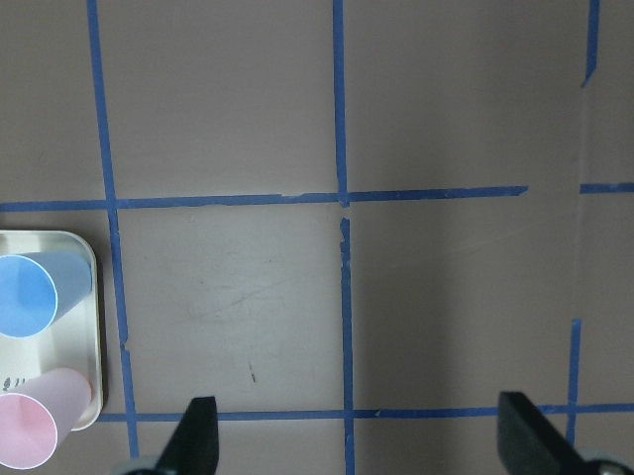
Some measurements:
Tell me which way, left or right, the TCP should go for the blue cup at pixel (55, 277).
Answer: left
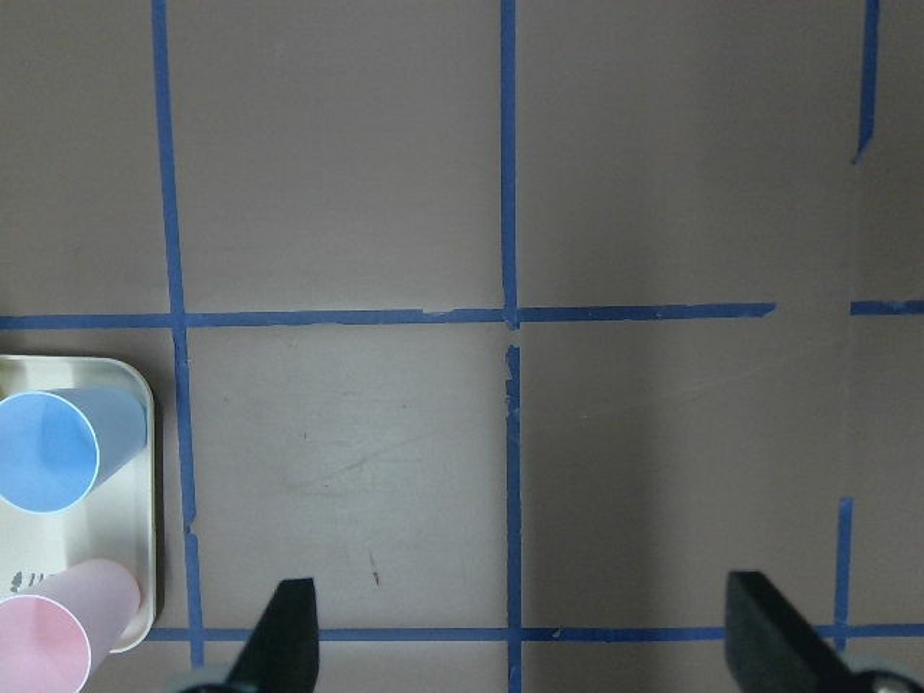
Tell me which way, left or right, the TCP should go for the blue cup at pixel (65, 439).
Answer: left
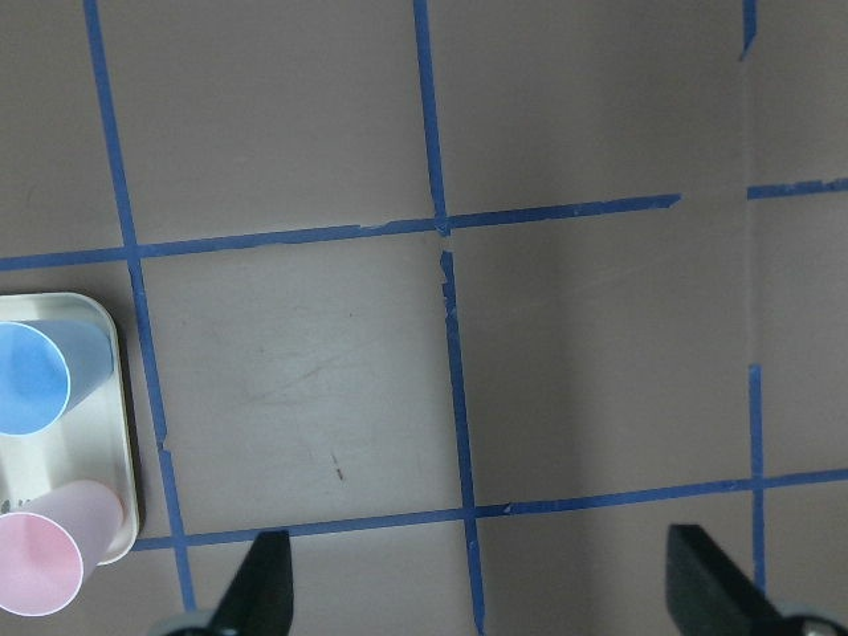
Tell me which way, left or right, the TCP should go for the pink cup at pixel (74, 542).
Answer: left
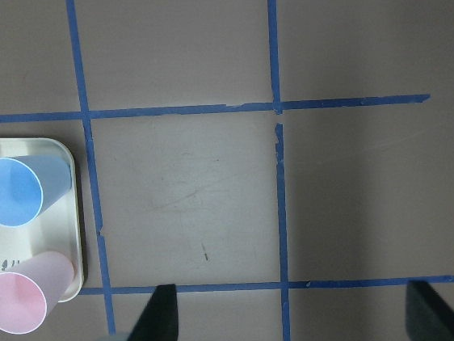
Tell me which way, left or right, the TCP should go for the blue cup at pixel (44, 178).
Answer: left
